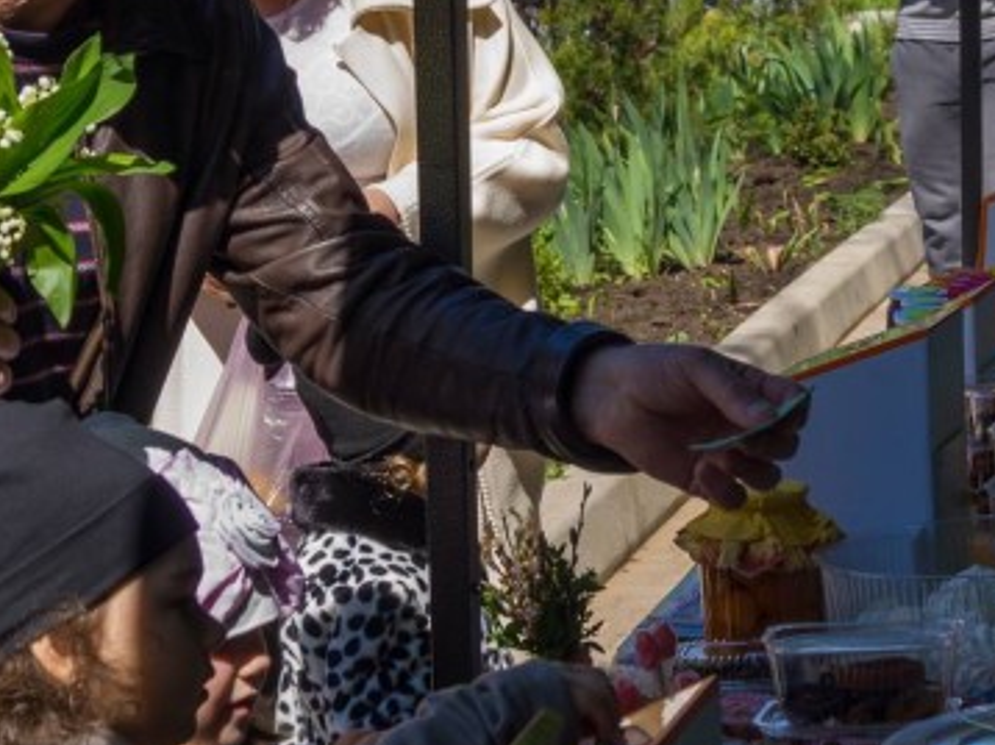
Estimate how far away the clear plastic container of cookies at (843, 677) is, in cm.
252.0
